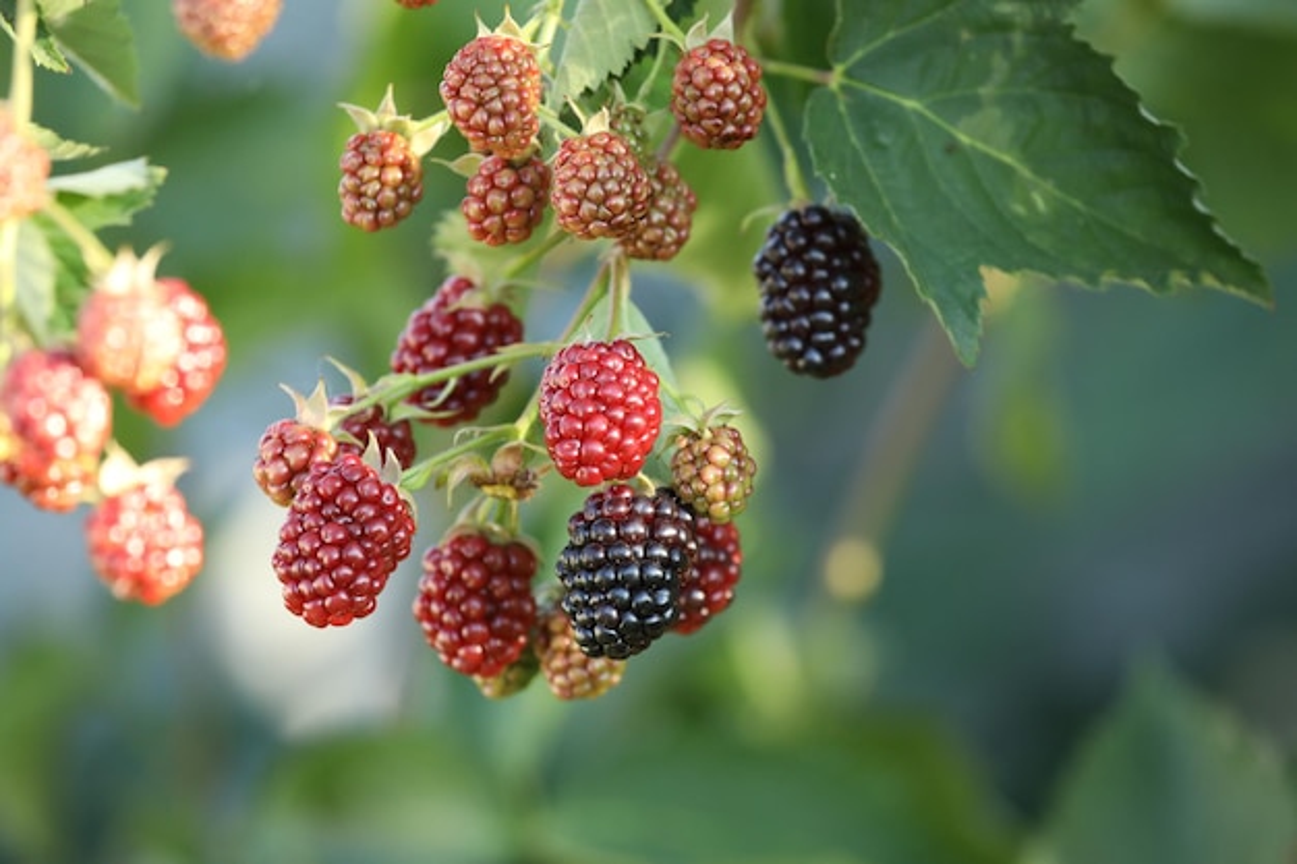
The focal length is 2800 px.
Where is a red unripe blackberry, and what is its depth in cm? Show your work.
Position in the image: (340, 541)
Edges: (313, 624), (365, 463)
Span in pixels = √((365 − 313)² + (624 − 463)²) = 169 px
True span ≈ 2.4 cm
Distance from the camera = focal length × true span ÷ span in pixels = 2800 × 2.4 ÷ 169 = 39.8 cm
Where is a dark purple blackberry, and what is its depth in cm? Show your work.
Position in the image: (624, 568)
Edges: (601, 655), (645, 496)
Span in pixels = √((645 − 601)² + (655 − 496)²) = 165 px
True span ≈ 2.4 cm
Distance from the camera = focal length × true span ÷ span in pixels = 2800 × 2.4 ÷ 165 = 40.7 cm
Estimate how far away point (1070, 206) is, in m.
0.435
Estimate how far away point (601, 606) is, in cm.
39.9
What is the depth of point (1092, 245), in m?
0.433
